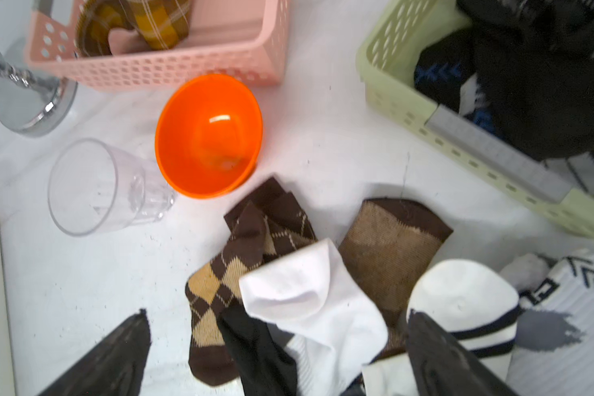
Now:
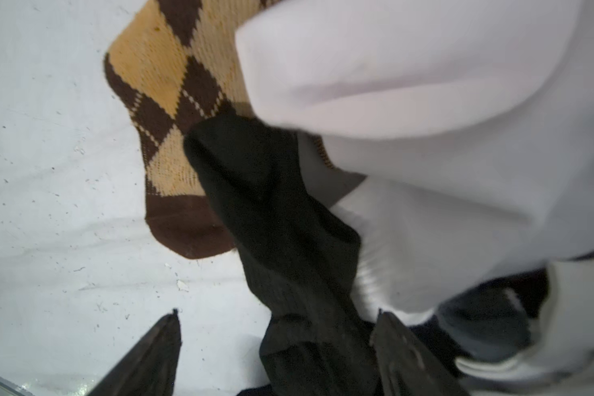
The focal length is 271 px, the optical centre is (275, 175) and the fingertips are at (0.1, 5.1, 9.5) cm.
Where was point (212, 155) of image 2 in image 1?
[228, 325]
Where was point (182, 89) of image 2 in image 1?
[216, 293]
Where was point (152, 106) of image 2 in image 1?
[202, 300]
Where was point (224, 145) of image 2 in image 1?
[234, 320]
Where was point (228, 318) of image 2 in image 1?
out of view
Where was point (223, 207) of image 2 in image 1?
[233, 350]
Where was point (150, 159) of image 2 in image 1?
[195, 325]
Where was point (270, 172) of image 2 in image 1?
[254, 332]
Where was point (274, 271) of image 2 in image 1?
[257, 383]
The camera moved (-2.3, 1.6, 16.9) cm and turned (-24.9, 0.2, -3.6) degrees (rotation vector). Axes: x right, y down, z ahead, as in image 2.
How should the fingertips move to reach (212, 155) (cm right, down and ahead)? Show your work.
Match in image 1: (228, 325)
Lens distortion: small, but non-square pixels can throw off triangulation
Depth ~ 10.5 cm
Right of the camera = (x - centre x) * depth / focal length = (212 - 275) * 10.5 / 271 = -2.4 cm
Down from the camera = (y - centre y) * depth / focal length = (155 - 175) * 10.5 / 271 = -0.8 cm
From the fingertips = (right, down, depth) - fingertips = (-2.4, -0.8, 10.5) - (0.1, 5.1, 9.5) = (-2.5, -5.9, 1.0) cm
Between the fingers? no
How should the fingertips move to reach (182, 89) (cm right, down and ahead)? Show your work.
Match in image 1: (216, 293)
Lens distortion: small, but non-square pixels can throw off triangulation
Depth ~ 11.0 cm
Right of the camera ~ -3.8 cm
Down from the camera ~ -3.2 cm
From the fingertips = (right, down, depth) - fingertips = (-3.8, -3.2, 11.0) - (0.1, 5.1, 9.5) = (-3.9, -8.3, 1.5) cm
Between the fingers? no
